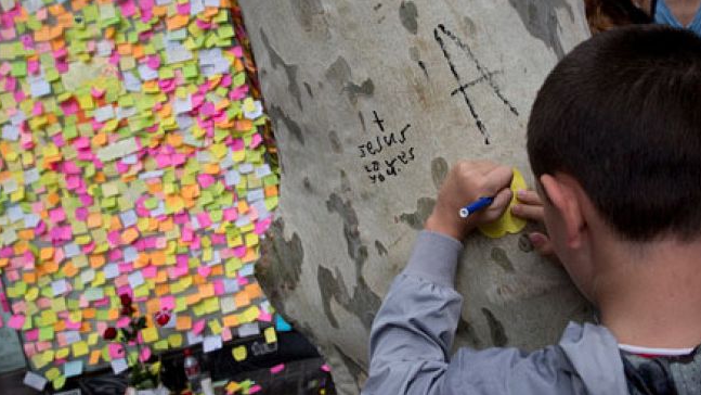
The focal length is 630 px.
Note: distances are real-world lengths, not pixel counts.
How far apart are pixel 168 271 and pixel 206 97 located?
123 centimetres

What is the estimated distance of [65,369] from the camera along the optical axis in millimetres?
4421

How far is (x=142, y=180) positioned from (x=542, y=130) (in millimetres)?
3696

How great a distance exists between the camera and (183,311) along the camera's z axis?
445 cm

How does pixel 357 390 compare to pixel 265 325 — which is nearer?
pixel 357 390

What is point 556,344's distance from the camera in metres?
1.02

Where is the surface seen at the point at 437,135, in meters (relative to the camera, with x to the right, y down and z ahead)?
(0.15, -0.11, 1.08)

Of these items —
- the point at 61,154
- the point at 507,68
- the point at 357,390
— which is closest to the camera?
the point at 507,68

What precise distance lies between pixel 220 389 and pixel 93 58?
7.85 ft

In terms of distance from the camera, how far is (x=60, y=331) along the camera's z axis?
4.38m

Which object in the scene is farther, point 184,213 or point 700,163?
point 184,213

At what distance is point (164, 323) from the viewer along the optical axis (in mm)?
4209

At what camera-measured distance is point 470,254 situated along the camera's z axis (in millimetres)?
1106

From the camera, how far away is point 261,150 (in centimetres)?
432

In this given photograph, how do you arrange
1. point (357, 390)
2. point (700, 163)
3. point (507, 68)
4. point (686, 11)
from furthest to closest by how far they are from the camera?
1. point (686, 11)
2. point (357, 390)
3. point (507, 68)
4. point (700, 163)

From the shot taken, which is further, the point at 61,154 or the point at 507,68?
the point at 61,154

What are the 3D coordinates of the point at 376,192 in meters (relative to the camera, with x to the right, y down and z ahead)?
(0.05, -0.01, 1.14)

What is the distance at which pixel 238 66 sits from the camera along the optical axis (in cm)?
418

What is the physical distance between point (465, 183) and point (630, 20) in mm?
2548

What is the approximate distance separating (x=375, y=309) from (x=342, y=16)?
538mm

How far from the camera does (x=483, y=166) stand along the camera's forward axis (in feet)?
3.45

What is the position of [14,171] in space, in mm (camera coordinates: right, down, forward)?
(-2186, -166, 4142)

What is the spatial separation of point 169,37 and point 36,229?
5.10ft
